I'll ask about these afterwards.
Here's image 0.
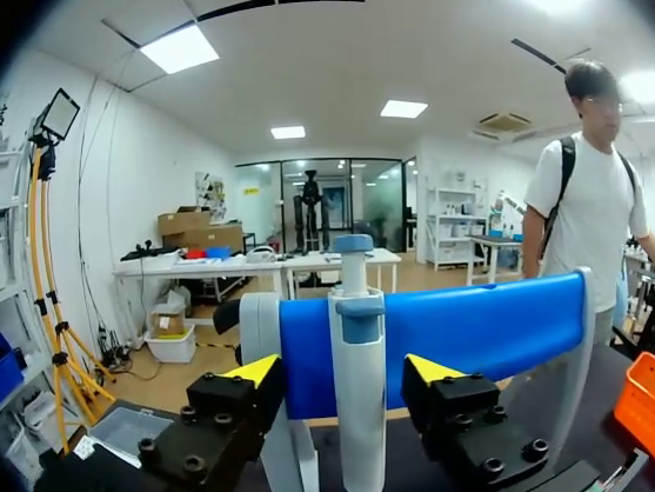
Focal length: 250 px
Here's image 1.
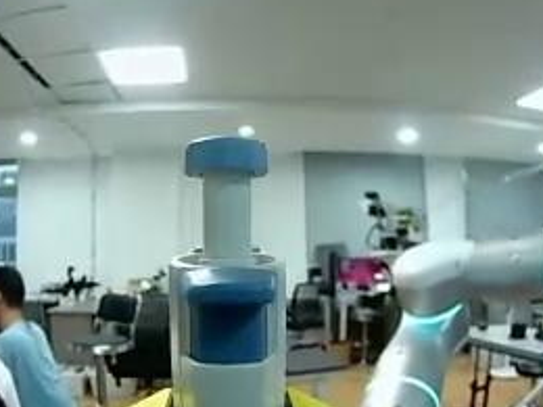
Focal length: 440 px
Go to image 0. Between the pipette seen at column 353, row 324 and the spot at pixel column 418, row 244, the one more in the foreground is the pipette seen at column 353, row 324.
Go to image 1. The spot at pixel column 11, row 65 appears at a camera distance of 2.73 metres.
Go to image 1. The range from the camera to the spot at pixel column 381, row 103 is 4.11 metres.
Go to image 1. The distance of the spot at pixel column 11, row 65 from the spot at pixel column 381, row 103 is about 3.24 metres.
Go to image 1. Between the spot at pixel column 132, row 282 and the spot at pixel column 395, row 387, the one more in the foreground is the spot at pixel column 395, row 387.
